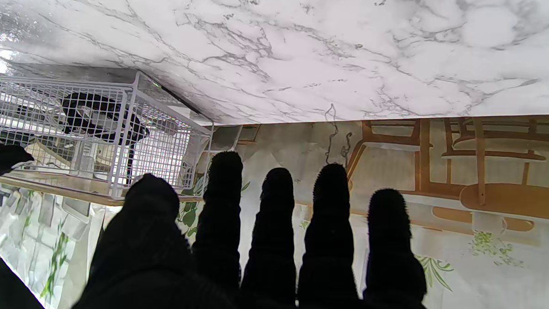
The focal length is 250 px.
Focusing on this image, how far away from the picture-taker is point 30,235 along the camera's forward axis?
1.751 m

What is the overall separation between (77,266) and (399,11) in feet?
6.047

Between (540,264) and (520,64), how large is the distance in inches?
15.75

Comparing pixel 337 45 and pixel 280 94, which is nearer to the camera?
pixel 337 45

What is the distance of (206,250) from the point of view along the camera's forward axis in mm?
107

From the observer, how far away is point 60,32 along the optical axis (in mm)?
263

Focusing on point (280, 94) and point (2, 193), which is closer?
point (280, 94)

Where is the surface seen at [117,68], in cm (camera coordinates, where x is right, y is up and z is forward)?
(-21.9, 11.9, 34.3)

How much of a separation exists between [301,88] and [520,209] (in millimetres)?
459

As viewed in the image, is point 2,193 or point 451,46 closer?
point 451,46

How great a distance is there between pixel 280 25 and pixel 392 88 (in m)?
0.152

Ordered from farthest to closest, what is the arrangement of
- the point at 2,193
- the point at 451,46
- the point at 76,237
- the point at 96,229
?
the point at 2,193, the point at 76,237, the point at 96,229, the point at 451,46

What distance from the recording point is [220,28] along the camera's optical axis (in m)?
0.218

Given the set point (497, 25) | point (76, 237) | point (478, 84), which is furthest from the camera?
point (76, 237)

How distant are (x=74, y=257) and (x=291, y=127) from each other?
1530 mm

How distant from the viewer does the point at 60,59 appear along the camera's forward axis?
0.334m

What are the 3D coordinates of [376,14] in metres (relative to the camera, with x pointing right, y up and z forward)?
(0.070, 0.096, 0.177)

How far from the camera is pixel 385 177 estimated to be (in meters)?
0.589

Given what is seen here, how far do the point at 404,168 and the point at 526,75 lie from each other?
37.7 cm

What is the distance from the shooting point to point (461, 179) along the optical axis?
513 mm

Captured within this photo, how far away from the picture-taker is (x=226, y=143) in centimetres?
93.5

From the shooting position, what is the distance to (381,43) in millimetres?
209

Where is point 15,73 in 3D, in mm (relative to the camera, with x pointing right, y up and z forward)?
(-462, 145, 428)
